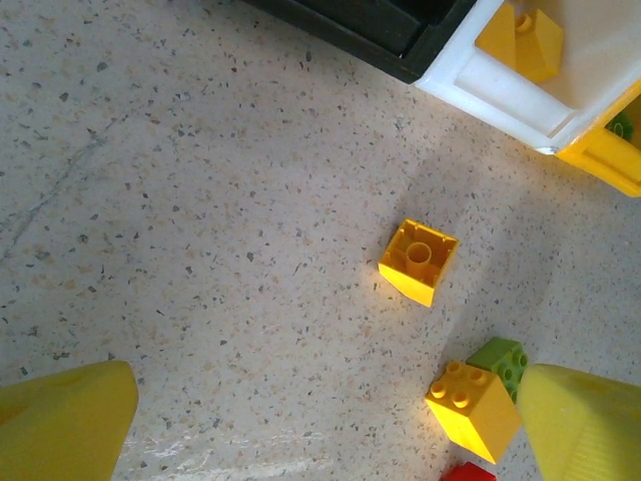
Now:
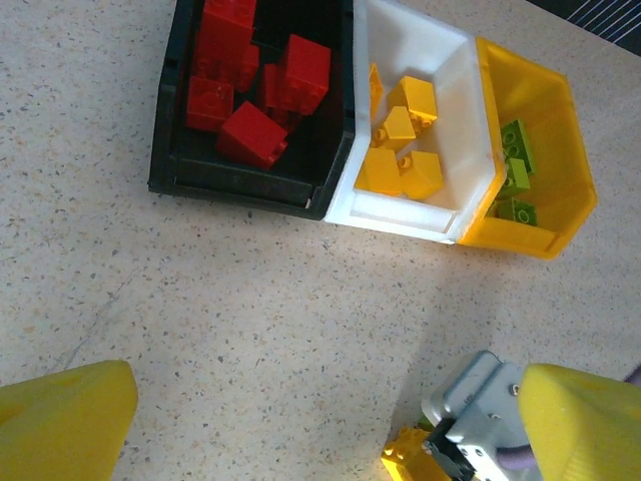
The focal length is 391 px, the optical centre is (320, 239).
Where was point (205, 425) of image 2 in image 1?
[223, 342]
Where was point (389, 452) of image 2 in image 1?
[437, 394]
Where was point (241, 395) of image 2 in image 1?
[273, 308]
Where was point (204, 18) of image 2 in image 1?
out of view
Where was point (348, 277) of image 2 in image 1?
[418, 173]
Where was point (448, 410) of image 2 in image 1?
moved
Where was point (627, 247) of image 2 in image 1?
out of view
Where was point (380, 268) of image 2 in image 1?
[455, 169]
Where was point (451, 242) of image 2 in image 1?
[550, 151]
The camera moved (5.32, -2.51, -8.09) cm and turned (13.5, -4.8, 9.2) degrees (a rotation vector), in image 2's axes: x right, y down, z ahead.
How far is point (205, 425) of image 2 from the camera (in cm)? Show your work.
Match in image 1: (223, 342)
Lens distortion: small
With the camera's turn undone = (223, 342) rotated by (-13.5, 4.8, -9.2) degrees = (276, 460)
Shift in x = 276 - 205 = 71 px
Pixels from centre = 276 - 320 = -44 px
Depth = (focal length * move right - pixels from centre * move ahead) / shift = (391 * 5.32 - (-44) * (-8.09)) / 71 = (2080.12 - 355.96) / 71 = 1724.16 / 71 = 24.3 cm
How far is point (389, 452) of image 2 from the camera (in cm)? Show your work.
Match in image 1: (437, 394)
Lens distortion: small
With the camera's turn undone = (437, 394) rotated by (-13.5, 4.8, -9.2) degrees = (528, 493)
Shift in x = 528 - 389 = 139 px
Pixels from centre = 528 - 320 = 208 px
Depth = (focal length * move right - pixels from centre * move ahead) / shift = (391 * 5.32 - 208 * (-8.09)) / 139 = (2080.12 - (-1682.72)) / 139 = 3762.84 / 139 = 27.1 cm
